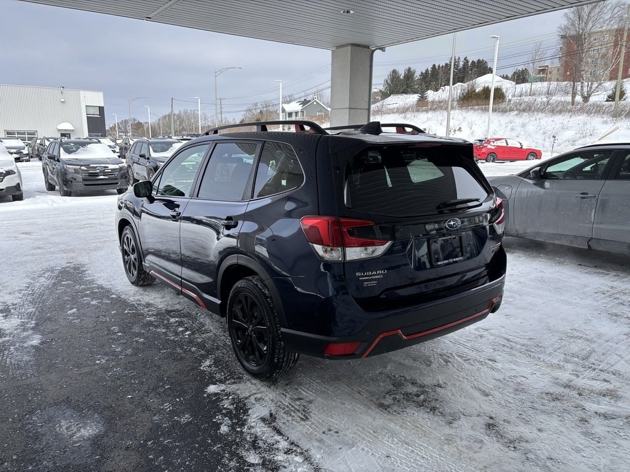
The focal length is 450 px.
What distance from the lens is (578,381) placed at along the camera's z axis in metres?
3.33

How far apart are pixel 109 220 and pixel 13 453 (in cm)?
816

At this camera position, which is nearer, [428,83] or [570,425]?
[570,425]

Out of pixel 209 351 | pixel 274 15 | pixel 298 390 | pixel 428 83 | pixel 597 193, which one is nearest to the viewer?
pixel 298 390

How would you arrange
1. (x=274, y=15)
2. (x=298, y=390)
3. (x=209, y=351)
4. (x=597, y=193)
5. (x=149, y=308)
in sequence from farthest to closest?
(x=274, y=15) → (x=597, y=193) → (x=149, y=308) → (x=209, y=351) → (x=298, y=390)

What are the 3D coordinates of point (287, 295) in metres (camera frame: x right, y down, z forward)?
(-0.18, 0.38, 2.87)

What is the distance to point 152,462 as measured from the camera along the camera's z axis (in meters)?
2.51

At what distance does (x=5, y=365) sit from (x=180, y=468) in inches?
81.2

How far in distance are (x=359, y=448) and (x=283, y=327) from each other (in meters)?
0.85

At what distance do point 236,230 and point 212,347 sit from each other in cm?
122

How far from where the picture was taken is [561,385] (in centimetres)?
329

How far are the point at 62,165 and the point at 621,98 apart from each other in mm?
49853

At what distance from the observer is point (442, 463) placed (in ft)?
8.15

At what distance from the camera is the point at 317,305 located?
272cm

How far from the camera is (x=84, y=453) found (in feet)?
8.48

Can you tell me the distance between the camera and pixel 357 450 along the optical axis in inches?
103

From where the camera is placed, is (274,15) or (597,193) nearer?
(597,193)

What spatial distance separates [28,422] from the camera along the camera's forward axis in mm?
2865

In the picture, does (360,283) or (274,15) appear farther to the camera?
(274,15)

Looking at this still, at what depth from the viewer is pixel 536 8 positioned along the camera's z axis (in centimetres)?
873

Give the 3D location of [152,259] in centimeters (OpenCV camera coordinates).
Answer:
(-171, 25, 478)

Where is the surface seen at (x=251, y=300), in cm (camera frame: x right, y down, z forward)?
(-45, 46, 324)

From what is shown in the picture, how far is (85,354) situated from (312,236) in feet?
7.85
